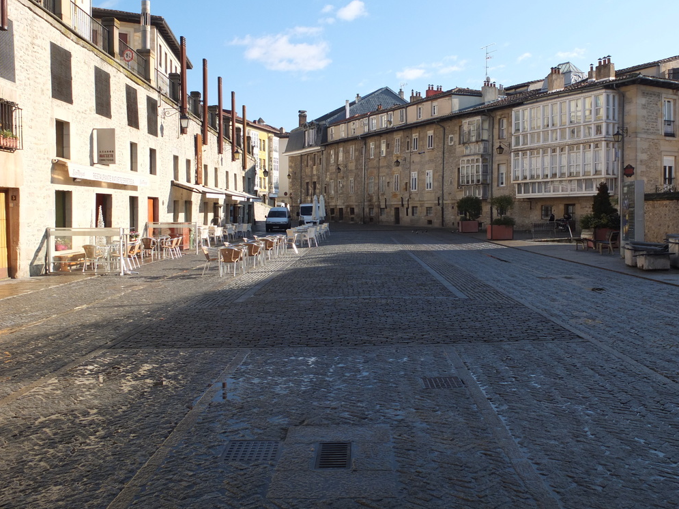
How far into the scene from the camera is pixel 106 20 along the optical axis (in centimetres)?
2424

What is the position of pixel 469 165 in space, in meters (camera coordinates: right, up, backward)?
(10.21, 6.97, -49.78)

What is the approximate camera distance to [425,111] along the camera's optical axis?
55640 millimetres

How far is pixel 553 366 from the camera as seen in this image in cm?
665

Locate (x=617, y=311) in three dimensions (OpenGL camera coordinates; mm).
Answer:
(4551, -933, -10352)

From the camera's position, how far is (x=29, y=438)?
4.67 meters

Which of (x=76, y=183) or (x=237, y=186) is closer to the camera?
(x=76, y=183)

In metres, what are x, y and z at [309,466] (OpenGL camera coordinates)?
(-0.19, -1.34, -4.06)

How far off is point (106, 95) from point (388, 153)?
4221cm

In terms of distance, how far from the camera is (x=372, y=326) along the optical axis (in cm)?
899

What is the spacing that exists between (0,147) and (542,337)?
12292mm

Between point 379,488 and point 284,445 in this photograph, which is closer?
point 379,488

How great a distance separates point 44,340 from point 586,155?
37.8 metres

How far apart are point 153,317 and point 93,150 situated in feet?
38.3

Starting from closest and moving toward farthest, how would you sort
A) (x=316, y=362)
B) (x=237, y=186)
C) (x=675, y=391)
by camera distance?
1. (x=675, y=391)
2. (x=316, y=362)
3. (x=237, y=186)

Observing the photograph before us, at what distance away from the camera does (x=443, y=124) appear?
5317 cm

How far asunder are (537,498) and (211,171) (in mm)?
36988

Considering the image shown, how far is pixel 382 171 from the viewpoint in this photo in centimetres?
6251

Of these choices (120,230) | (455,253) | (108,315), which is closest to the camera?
(108,315)

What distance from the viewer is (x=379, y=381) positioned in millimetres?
6097

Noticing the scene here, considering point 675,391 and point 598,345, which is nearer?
point 675,391

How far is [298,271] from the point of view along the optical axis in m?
17.3

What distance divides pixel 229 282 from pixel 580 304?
25.7ft
